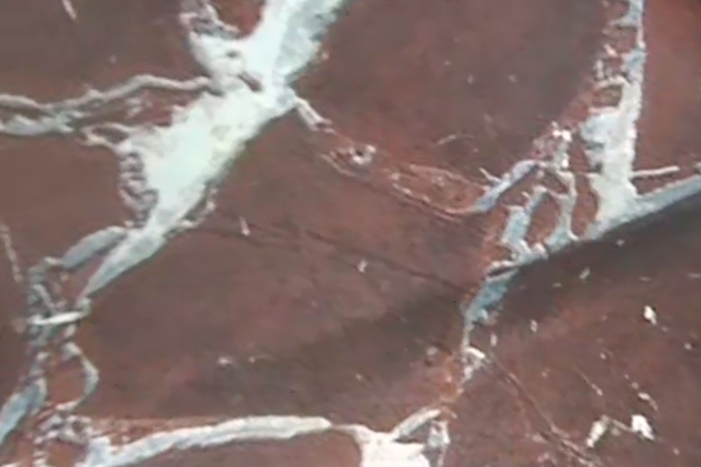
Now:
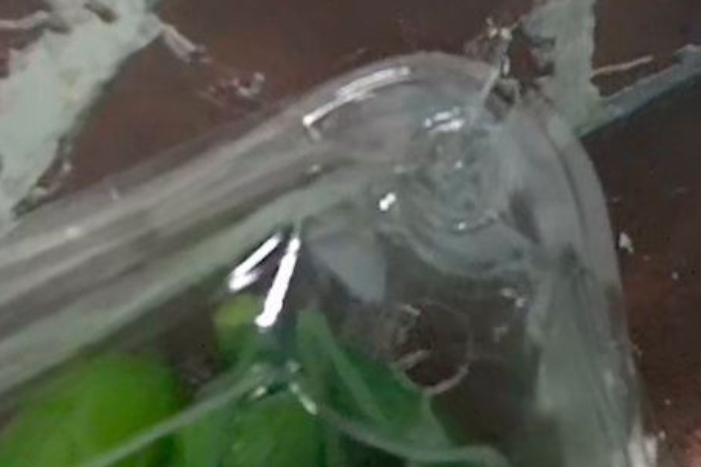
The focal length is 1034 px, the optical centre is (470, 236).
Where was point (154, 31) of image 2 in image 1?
[290, 103]
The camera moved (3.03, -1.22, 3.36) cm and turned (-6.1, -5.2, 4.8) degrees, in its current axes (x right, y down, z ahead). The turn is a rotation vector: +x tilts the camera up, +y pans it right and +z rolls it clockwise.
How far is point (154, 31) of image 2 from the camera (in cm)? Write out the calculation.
Match in image 1: (290, 103)
Lens distortion: small, but non-square pixels can throw off triangulation
Depth: about 16.1 cm
